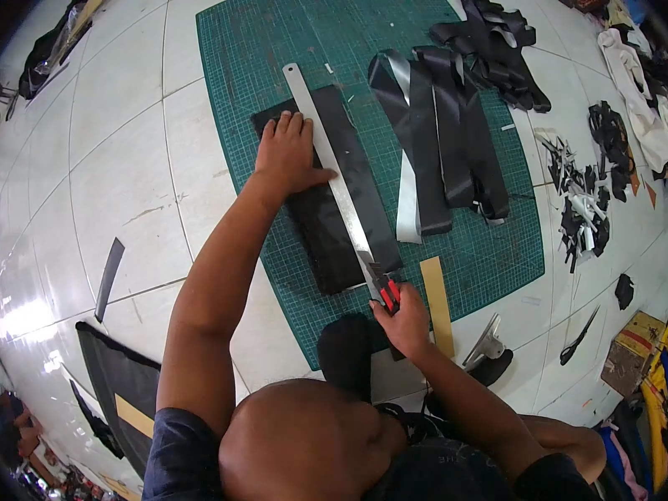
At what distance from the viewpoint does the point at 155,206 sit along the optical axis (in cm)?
43.6

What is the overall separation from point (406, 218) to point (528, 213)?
30.8 cm

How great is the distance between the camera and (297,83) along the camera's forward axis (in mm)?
397

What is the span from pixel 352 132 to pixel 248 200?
23.5 centimetres

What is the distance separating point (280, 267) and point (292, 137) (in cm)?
22.7

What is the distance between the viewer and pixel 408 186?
0.434 m

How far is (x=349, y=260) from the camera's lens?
0.452m

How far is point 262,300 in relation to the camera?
1.501ft

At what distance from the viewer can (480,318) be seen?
48.3 centimetres

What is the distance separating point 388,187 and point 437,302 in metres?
0.242

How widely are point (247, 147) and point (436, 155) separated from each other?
34.3 centimetres

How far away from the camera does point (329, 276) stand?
43.7cm

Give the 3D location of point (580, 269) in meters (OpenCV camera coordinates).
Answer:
(0.702, 0.047, 0.473)

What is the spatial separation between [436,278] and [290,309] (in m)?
0.283

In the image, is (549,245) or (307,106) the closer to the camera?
(307,106)

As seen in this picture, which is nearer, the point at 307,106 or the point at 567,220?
the point at 307,106

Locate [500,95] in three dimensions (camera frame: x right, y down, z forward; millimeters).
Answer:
(365, -349, 400)

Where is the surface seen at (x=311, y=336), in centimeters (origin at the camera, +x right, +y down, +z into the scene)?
(-4.4, 16.5, 47.6)

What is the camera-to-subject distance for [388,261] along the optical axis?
1.484ft

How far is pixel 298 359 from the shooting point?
0.485 meters

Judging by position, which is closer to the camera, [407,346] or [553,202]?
[407,346]
